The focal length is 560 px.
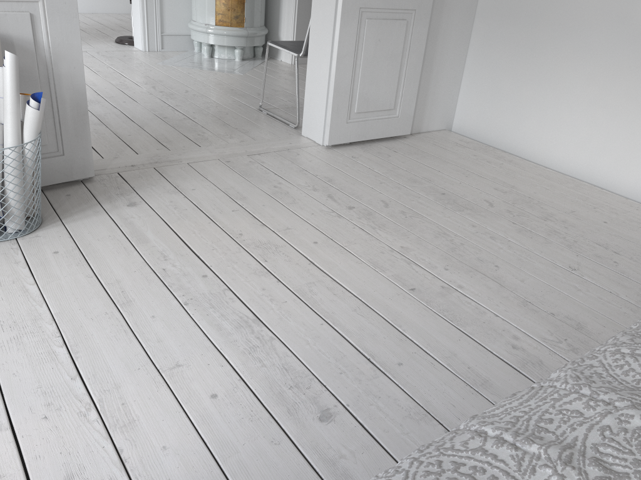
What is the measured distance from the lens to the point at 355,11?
2.94 meters

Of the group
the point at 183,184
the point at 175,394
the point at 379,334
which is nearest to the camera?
the point at 175,394

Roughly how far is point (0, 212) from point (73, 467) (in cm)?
111

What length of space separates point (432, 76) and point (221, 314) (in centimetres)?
249

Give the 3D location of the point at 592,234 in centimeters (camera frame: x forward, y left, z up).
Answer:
(249, -122, 2)

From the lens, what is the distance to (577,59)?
3090mm

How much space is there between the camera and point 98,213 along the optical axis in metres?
2.23

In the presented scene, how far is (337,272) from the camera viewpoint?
6.54ft

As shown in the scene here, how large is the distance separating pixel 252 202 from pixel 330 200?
1.19 ft

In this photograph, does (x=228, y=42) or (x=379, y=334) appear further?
(x=228, y=42)

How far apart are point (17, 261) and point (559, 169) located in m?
2.88

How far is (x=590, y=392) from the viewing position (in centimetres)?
65

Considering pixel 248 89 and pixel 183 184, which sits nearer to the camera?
pixel 183 184

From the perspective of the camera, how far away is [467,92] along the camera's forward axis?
12.3 feet

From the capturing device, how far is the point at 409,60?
3310mm

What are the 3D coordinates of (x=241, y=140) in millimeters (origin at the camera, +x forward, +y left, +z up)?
(3228, 460, 566)

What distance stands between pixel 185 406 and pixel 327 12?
234 centimetres

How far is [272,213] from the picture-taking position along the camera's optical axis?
2.39 metres

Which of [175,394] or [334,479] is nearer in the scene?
[334,479]

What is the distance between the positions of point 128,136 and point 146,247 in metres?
1.32

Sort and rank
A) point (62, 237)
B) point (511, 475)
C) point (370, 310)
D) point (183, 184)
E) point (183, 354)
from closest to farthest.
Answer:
point (511, 475) → point (183, 354) → point (370, 310) → point (62, 237) → point (183, 184)

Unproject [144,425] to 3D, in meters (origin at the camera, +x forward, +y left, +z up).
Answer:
(1.29, 0.41, -0.44)

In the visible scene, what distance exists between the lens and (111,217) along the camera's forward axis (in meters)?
2.22
